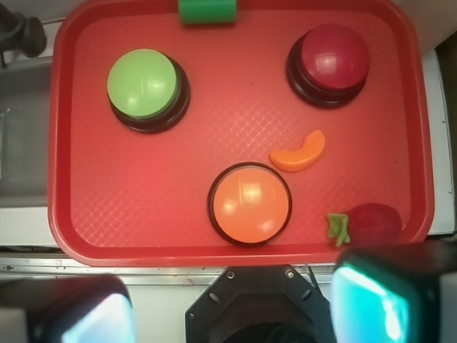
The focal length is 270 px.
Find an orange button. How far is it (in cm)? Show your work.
Location: (249, 203)
Edge pixels: (208, 204), (291, 204)
Apparent size = 291 − 208 = 83 px
True size ≈ 7.9 cm
Distance = focal length × true size ÷ apparent size = 270 × 7.9 ÷ 83 = 25.7 cm
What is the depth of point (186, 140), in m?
0.284
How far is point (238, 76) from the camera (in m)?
0.287
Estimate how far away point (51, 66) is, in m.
0.275
